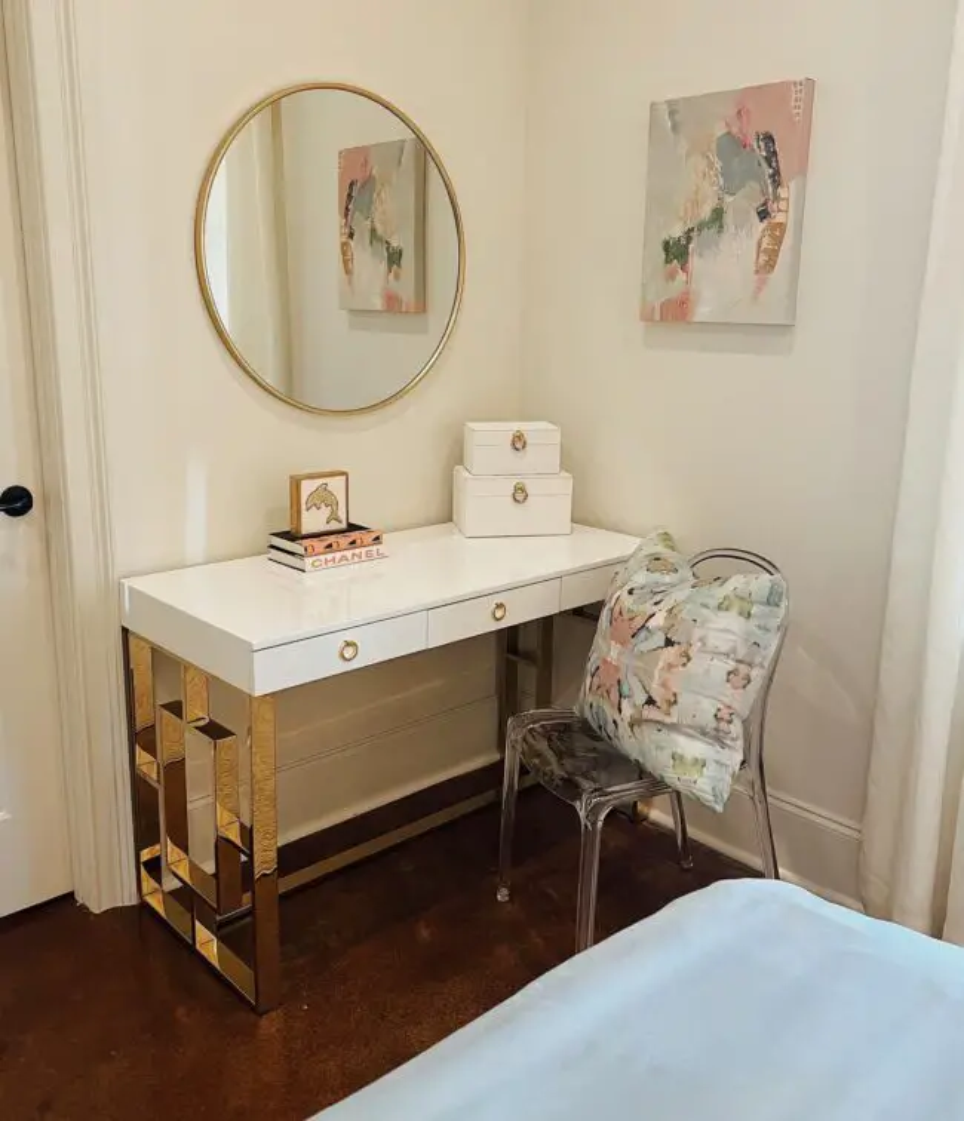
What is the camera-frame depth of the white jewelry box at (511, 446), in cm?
268.4
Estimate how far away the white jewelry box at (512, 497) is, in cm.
268.8
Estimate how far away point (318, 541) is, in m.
2.36
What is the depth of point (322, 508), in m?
2.36
